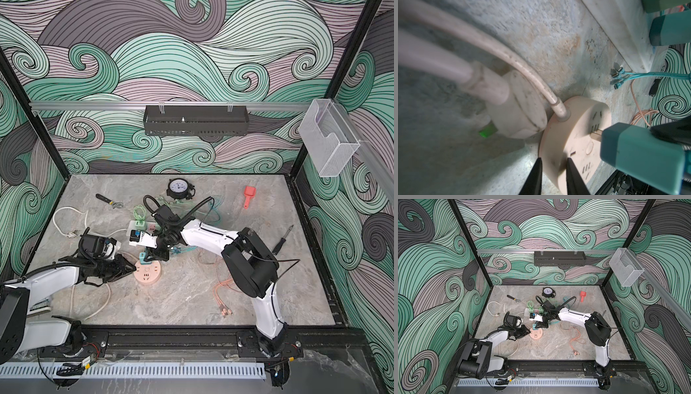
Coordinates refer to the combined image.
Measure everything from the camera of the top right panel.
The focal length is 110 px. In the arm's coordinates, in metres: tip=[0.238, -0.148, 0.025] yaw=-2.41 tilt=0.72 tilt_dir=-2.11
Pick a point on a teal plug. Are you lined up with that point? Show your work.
Teal plug: pixel (640, 155)
Where the gripper would land, going straight down: (552, 163)
Gap right in the picture: about 0.033 m
Gap up in the picture: about 0.023 m
Picture right, in the arm's axes = (cos(yaw), sin(yaw)) = (cos(-2.41), sin(-2.41)) = (-0.744, -0.668)
Picture up, in the arm's axes = (-sin(yaw), cos(yaw)) = (0.668, -0.744)
Move = gap right * picture right + gap up * picture up = 0.033 * (-0.744, -0.668) + 0.023 * (0.668, -0.744) = (-0.009, -0.039) m
New position = tip + move = (0.238, -0.148) + (-0.009, -0.039) = (0.229, -0.187) m
Distance to move = sqrt((-0.009)^2 + (-0.039)^2) = 0.040 m
Lined up (within 0.02 m)? 0.040 >= 0.02, so no
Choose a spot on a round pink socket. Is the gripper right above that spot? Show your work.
Round pink socket: pixel (576, 134)
Where the gripper would land, going straight down: (552, 163)
Gap right in the picture: about 0.022 m
Gap up in the picture: about 0.021 m
Picture right, in the arm's axes = (cos(yaw), sin(yaw)) = (cos(-2.41), sin(-2.41)) = (-0.744, -0.668)
Picture up, in the arm's axes = (-sin(yaw), cos(yaw)) = (0.668, -0.744)
Move = gap right * picture right + gap up * picture up = 0.022 * (-0.744, -0.668) + 0.021 * (0.668, -0.744) = (-0.002, -0.030) m
New position = tip + move = (0.238, -0.148) + (-0.002, -0.030) = (0.236, -0.178) m
Distance to move = sqrt((-0.002)^2 + (-0.030)^2) = 0.030 m
Lined up (within 0.02 m)? 0.030 >= 0.02, so no
